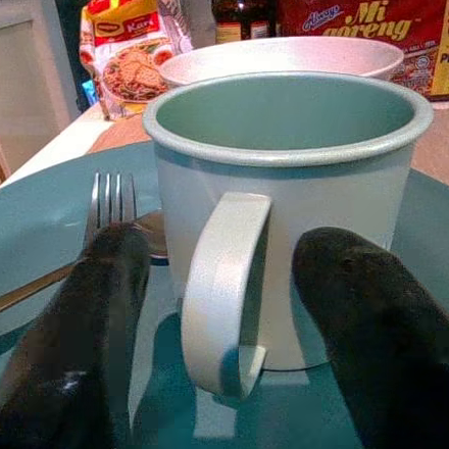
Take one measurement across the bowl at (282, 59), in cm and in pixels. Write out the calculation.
Physical size ≈ 16.0 cm
Edges: (162, 64), (403, 55)
Apparent size = √((403 - 162)² + (64 - 55)²) = 241 px
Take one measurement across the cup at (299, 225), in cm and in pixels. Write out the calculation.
Physical size ≈ 7.4 cm
Edges: (168, 248), (398, 208)
Apparent size = √((398 - 168)² + (248 - 208)²) = 233 px
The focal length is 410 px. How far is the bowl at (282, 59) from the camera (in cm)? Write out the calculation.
Distance from the camera = focal length × physical size / apparent size = 410 × 16.0 / 241 = 27.2 cm
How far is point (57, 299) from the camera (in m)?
0.070
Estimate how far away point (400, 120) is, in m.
0.127
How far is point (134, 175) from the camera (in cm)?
22.8
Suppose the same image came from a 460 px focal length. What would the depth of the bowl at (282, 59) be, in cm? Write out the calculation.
Distance from the camera = focal length × physical size / apparent size = 460 × 16.0 / 241 = 30.5 cm
